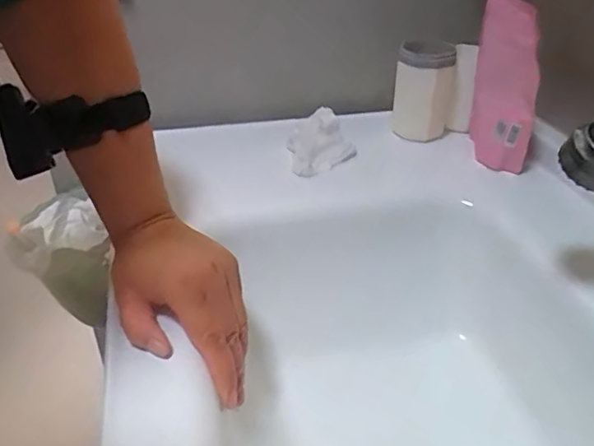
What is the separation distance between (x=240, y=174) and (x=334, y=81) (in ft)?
0.76

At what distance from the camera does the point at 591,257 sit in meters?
0.49

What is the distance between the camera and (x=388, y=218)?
578mm

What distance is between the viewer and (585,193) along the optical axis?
0.55 metres

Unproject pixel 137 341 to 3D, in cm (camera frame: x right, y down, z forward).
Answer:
(-11.2, 8.3, 38.0)

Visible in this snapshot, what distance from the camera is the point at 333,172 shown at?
603 millimetres

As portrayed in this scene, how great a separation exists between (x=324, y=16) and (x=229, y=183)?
0.27 m

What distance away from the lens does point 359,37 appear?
672mm

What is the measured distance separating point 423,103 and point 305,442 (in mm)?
409

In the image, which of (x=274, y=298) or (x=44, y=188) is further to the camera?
(x=44, y=188)

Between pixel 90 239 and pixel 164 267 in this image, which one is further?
pixel 90 239

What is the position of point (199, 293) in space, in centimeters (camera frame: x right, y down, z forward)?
(-7.1, 5.1, 39.1)

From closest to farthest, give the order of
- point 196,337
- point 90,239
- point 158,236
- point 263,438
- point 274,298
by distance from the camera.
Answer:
1. point 196,337
2. point 158,236
3. point 263,438
4. point 274,298
5. point 90,239

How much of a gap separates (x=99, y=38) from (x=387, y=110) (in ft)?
1.35

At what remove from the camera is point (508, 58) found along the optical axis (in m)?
0.61

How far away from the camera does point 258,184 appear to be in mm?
607

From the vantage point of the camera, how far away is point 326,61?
0.74m

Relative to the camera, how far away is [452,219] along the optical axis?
56.0 cm

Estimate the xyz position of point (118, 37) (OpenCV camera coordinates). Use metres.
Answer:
(-0.133, -0.139, 0.404)

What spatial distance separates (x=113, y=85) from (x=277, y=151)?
0.815 feet

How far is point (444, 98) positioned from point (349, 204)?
0.19m

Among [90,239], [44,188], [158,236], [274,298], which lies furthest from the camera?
[44,188]

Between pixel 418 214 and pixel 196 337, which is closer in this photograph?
pixel 196 337
